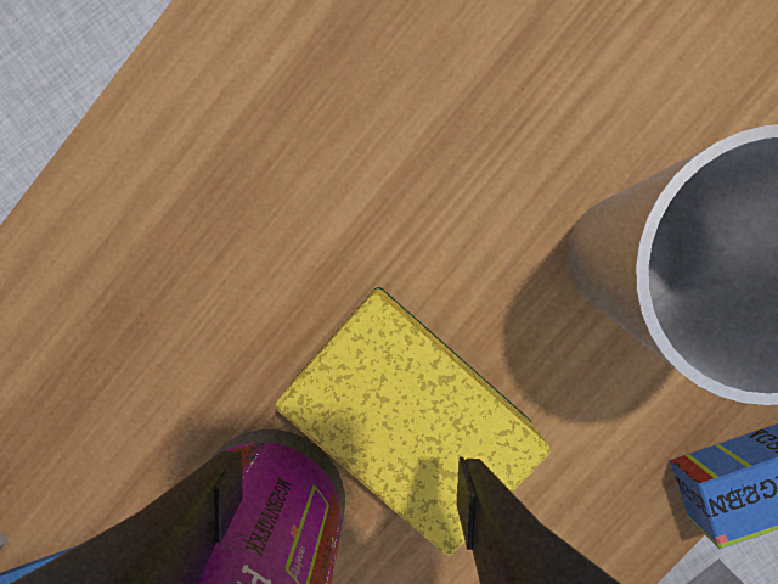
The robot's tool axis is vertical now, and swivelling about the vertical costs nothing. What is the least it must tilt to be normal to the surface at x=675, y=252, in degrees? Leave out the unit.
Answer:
2
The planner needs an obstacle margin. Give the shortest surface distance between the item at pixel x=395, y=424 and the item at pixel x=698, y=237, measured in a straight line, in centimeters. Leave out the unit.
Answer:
4.9
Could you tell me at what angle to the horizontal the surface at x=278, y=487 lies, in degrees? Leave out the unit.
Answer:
90
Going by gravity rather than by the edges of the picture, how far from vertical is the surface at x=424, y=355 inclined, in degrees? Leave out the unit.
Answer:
90
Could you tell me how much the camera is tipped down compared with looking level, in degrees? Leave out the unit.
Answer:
84
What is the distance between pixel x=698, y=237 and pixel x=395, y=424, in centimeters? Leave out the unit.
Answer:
13.6
